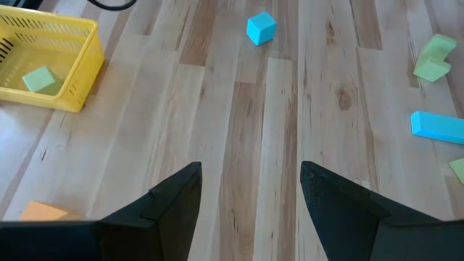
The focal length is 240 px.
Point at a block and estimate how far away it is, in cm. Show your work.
Pixel: (262, 26)
Opposite edges: (247, 34), (275, 21)
Span in pixels = √((275 - 247)² + (34 - 21)²) = 31 px
Real span ≈ 4.5 cm
Depth = focal length · real span / span in pixels = 240 · 4.5 / 31 = 34.8 cm
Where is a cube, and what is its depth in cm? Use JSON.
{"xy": [42, 83], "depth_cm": 28.0}
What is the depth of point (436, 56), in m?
0.332
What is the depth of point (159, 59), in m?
0.340
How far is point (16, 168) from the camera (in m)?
0.270
